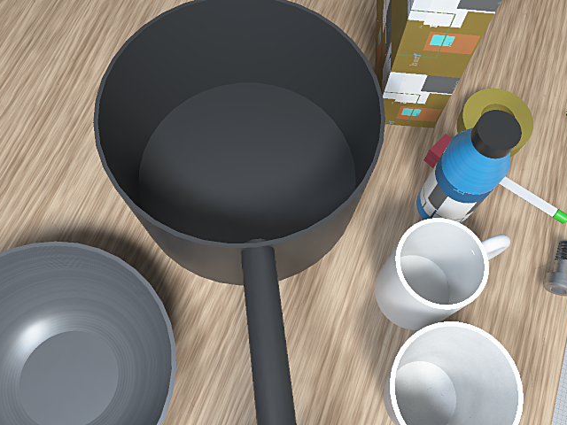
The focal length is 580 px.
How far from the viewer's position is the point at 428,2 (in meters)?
0.378

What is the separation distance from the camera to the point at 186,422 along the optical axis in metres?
0.440

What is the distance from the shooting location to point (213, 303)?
0.472 m

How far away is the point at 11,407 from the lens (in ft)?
1.435

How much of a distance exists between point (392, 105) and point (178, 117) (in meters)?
0.190

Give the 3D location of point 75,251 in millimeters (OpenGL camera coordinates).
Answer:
(-148, -28, -423)

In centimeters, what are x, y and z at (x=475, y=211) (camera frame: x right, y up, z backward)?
(16.9, 0.1, -50.3)

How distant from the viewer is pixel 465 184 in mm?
410

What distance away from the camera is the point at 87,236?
49.0 centimetres

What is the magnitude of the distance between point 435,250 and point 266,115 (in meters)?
0.194

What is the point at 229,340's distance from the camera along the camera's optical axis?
1.515ft

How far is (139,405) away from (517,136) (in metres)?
0.326

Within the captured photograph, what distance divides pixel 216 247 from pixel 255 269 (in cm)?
3.0

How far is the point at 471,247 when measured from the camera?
0.410m

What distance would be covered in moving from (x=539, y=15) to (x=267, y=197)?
1.119ft

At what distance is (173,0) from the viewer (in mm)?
576

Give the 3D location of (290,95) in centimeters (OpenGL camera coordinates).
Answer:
(0.6, 10.8, -53.6)
